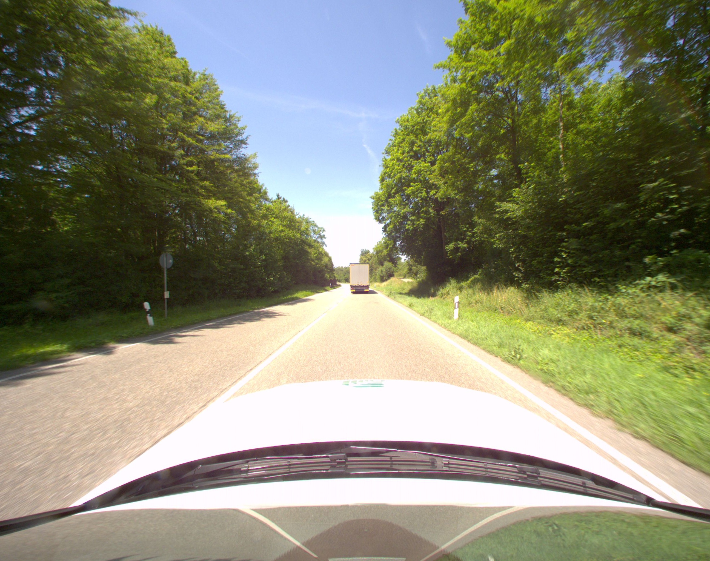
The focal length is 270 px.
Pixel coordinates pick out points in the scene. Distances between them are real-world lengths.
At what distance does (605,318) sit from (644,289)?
1211mm

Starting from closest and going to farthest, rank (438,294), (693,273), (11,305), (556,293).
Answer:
(693,273), (556,293), (11,305), (438,294)

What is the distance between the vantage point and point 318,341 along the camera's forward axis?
22.5 feet

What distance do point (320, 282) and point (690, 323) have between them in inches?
2410

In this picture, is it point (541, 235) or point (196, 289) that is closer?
point (541, 235)

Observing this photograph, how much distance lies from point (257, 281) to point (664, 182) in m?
26.1

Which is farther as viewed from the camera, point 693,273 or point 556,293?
point 556,293

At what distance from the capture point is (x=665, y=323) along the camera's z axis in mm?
5357

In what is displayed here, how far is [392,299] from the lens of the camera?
909 inches

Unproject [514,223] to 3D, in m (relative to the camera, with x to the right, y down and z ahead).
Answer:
(7.32, -2.61, 12.64)

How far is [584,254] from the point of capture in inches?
331

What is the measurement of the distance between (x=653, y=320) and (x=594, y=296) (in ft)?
5.90

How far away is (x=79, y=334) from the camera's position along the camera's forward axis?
27.3 ft

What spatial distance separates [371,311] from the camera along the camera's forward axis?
13.9 m

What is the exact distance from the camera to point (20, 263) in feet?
27.5

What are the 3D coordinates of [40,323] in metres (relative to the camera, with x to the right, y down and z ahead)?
(-10.10, 1.40, 8.40)

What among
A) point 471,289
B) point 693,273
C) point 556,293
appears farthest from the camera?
point 471,289

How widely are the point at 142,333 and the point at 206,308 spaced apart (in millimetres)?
9153

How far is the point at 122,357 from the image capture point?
18.4 ft

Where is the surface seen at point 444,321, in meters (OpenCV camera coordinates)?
(2.88, 1.44, 9.02)

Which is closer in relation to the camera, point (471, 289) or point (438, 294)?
point (471, 289)

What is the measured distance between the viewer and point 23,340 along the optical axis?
282 inches

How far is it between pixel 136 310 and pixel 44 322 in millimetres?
5091
